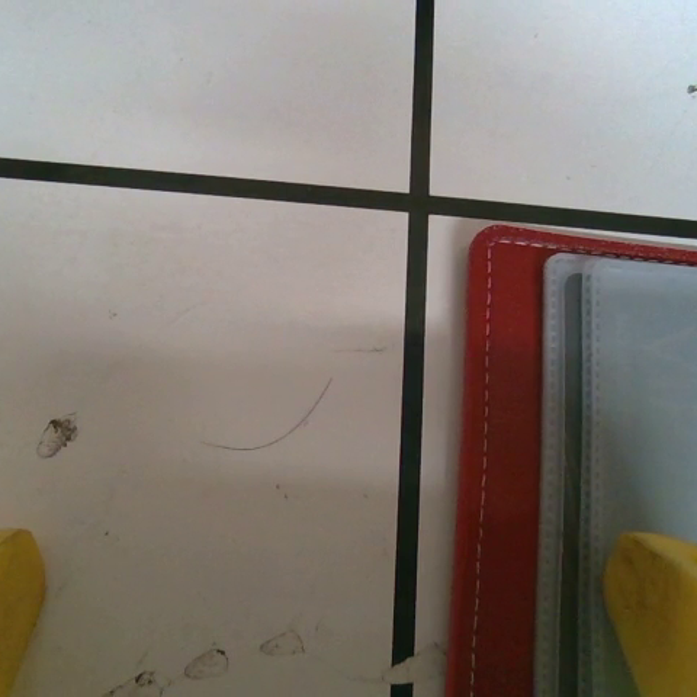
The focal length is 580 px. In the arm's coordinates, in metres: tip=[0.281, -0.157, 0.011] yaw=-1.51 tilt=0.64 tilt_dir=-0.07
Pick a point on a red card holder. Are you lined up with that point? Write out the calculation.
Red card holder: pixel (506, 478)
Going straight down, the gripper lands at: (319, 554)
Offset right in the picture ~ 0.033 m
Offset up in the picture ~ 0.013 m
Picture right, in the arm's axes = (cos(yaw), sin(yaw)) = (cos(-1.51), sin(-1.51)) = (0.061, -0.998)
Picture up, in the arm's axes = (-sin(yaw), cos(yaw)) = (0.998, 0.061)
Move = offset right * picture right + offset up * picture up = 0.033 * (0.061, -0.998) + 0.013 * (0.998, 0.061) = (0.015, -0.032) m
Target = tip + move = (0.281, -0.157) + (0.015, -0.032) = (0.296, -0.189) m
Distance to move = sqrt(0.015**2 + (-0.032)**2) = 0.035 m
Lined up (within 0.02 m)? 0.035 >= 0.02, so no
